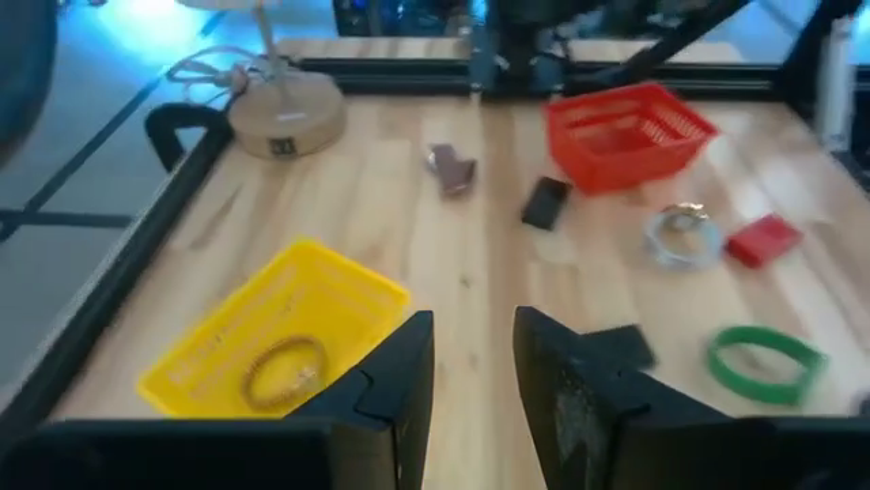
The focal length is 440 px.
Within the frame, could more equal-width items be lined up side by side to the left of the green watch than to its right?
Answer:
Yes.
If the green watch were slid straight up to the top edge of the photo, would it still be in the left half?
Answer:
No.
